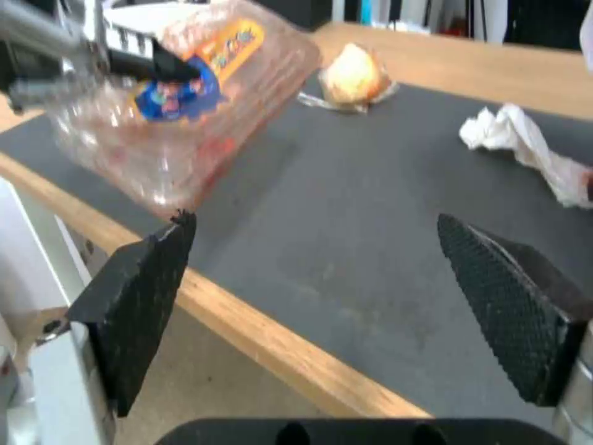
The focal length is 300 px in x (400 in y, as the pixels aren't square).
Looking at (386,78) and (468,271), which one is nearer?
(468,271)

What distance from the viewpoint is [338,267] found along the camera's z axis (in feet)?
0.833

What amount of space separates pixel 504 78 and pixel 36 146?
712 mm

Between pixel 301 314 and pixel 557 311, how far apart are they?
0.173m

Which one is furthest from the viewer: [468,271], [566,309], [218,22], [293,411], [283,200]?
[293,411]

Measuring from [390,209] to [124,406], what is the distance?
0.261 metres

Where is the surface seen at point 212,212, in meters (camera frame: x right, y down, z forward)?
(-0.087, -0.005, 0.305)

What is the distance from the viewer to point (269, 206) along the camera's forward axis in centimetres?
30.6

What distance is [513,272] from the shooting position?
0.270 feet

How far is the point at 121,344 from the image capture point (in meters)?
0.075

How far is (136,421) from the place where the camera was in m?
0.913

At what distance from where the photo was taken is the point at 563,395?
2.81 inches

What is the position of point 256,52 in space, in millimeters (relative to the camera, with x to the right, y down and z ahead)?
(-35, -105, 252)

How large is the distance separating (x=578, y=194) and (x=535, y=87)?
25.1 cm

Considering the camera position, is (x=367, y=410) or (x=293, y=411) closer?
(x=367, y=410)

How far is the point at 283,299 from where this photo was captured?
237 millimetres

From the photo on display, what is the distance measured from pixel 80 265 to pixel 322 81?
1.051m

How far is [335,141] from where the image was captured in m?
0.380

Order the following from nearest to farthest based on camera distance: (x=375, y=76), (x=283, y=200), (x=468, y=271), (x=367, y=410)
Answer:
(x=468, y=271) → (x=367, y=410) → (x=283, y=200) → (x=375, y=76)

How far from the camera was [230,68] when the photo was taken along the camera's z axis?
239mm

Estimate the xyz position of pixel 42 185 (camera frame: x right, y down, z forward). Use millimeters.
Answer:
(-303, -30, 353)

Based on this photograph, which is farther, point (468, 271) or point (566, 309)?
point (468, 271)
